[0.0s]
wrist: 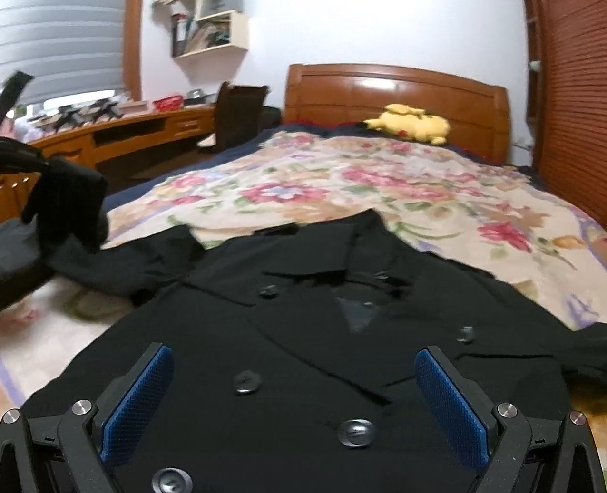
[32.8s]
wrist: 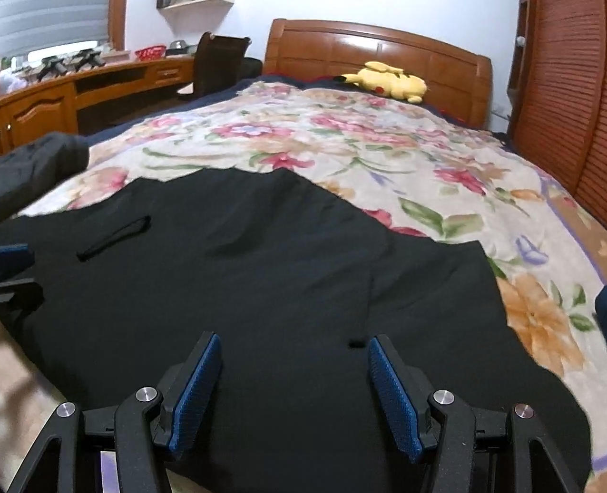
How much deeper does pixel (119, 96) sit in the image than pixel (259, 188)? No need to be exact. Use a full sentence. Relative to the camera, pixel (119, 96) is deeper than pixel (259, 188) by 85 cm.
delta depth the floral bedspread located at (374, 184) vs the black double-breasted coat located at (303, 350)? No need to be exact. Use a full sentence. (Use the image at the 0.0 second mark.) Compared with the black double-breasted coat located at (303, 350), the floral bedspread located at (374, 184) is farther from the lens by 58 cm.
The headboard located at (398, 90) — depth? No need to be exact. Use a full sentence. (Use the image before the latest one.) Looking through the camera, the headboard located at (398, 90) is about 155 cm away.
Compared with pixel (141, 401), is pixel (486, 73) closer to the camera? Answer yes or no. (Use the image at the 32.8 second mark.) No.
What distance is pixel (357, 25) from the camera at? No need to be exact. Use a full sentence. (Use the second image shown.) In camera coordinates, pixel (357, 25) has a depth of 146 cm.
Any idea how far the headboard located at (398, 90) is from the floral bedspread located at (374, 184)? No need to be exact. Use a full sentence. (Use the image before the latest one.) The direct distance between the headboard located at (398, 90) and the floral bedspread located at (374, 184) works out to 113 cm.
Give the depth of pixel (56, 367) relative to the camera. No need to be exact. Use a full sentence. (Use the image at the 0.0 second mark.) From where the picture was taken, pixel (56, 367) is about 20 cm away.
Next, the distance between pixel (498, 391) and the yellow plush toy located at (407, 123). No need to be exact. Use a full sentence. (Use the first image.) Going straight from pixel (498, 391) to the yellow plush toy located at (407, 123) covers 152 cm.
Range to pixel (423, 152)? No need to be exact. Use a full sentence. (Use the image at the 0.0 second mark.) The distance between the lens and pixel (423, 152) is 132 cm.
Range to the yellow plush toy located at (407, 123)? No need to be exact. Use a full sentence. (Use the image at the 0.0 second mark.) The distance from the camera to the yellow plush toy located at (407, 123) comes out to 142 cm.
